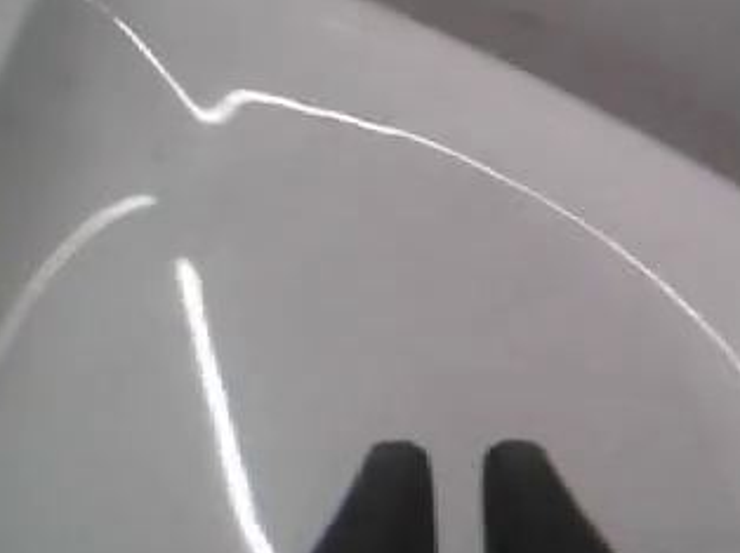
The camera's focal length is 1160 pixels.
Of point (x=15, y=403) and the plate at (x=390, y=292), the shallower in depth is the plate at (x=390, y=292).
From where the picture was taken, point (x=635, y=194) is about 23.7 centimeters away.
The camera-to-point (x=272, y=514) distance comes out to 26.6 centimeters.
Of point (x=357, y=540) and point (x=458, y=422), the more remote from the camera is point (x=458, y=422).
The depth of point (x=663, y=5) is 23.8 centimeters.
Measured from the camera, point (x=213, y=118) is 28.4 centimeters away.
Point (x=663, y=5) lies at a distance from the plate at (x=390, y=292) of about 8.5 centimeters.
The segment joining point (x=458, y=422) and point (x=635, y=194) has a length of 6.1 centimeters.
